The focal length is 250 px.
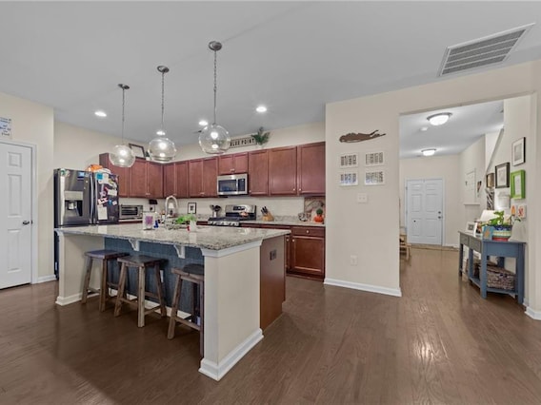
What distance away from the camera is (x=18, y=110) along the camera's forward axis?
340 cm

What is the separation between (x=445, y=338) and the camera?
226 cm

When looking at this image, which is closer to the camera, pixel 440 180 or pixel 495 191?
pixel 495 191

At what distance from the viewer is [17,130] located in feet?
11.2

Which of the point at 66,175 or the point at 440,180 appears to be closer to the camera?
the point at 66,175

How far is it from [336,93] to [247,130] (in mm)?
2119

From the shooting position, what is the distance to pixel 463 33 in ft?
7.48

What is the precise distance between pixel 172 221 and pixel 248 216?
225cm

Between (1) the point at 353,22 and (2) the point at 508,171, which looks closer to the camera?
(1) the point at 353,22

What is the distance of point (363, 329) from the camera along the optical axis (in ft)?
7.90

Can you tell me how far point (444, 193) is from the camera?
23.9 feet

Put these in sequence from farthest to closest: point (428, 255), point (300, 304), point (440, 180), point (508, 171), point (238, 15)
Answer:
point (440, 180) → point (428, 255) → point (508, 171) → point (300, 304) → point (238, 15)

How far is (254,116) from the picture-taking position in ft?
14.0

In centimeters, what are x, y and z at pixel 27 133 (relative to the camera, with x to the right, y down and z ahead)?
(-360, -102, 351)

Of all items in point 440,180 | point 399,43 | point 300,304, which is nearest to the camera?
point 399,43

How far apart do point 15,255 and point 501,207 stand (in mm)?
7107

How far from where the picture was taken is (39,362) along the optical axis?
178cm

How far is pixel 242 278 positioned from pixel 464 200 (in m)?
7.07

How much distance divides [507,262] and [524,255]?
0.64m

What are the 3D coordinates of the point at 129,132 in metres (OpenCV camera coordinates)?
(-2.95, -1.45, 5.04)

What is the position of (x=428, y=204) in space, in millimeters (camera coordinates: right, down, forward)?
(4563, 73, 7495)

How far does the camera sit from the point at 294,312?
9.07 feet

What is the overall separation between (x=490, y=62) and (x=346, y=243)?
2584mm
